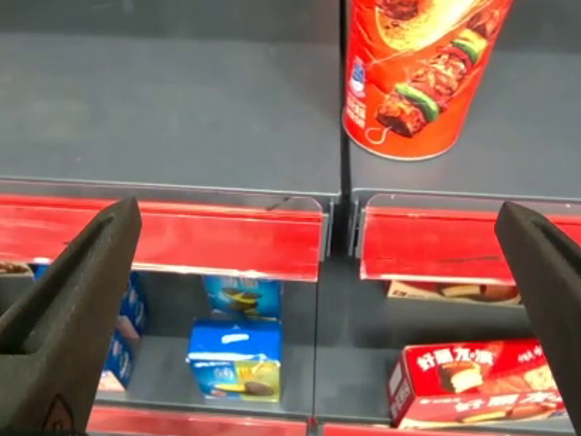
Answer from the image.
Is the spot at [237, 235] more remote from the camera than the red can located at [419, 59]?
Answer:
Yes
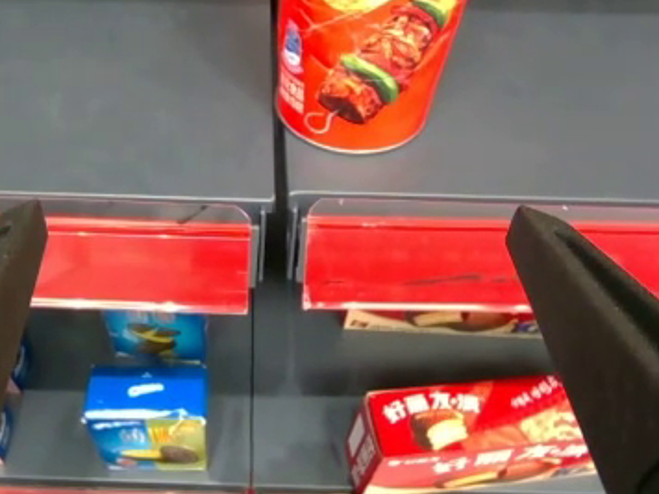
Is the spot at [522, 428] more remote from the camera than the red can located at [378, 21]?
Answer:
Yes
